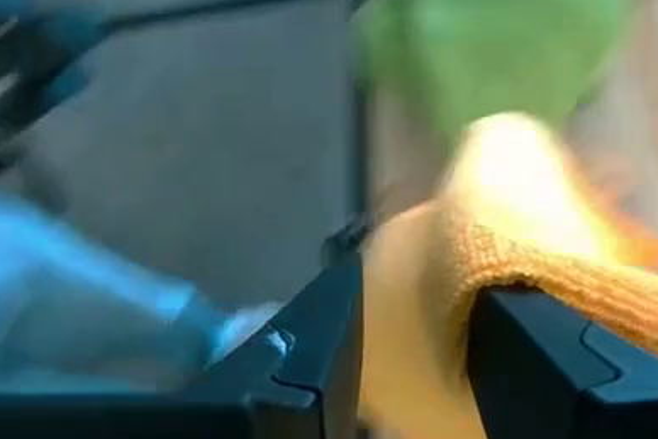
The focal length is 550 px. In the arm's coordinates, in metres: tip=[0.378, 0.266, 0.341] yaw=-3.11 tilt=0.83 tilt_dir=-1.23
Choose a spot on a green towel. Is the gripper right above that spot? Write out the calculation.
Green towel: at (492, 21)
Spot straight below the gripper: (529, 392)
Error right in the image: about 0.010 m (measured parallel to the ground, though from here the point appears left of the landing spot)
Error up in the image: about 0.240 m
Image right, in the arm's axes = (cos(yaw), sin(yaw)) = (cos(-3.11), sin(-3.11)) = (-1.000, -0.032)
Image up, in the arm's axes = (-sin(yaw), cos(yaw)) = (0.032, -1.000)
Move = error right * image right + error up * image up = 0.010 * (-1.000, -0.032) + 0.240 * (0.032, -1.000) = (-0.002, -0.240) m
New position = tip + move = (0.378, 0.266) + (-0.002, -0.240) = (0.376, 0.026) m
Distance to move = sqrt((-0.002)^2 + (-0.240)^2) = 0.240 m
Lined up (within 0.02 m)? 0.240 >= 0.02, so no
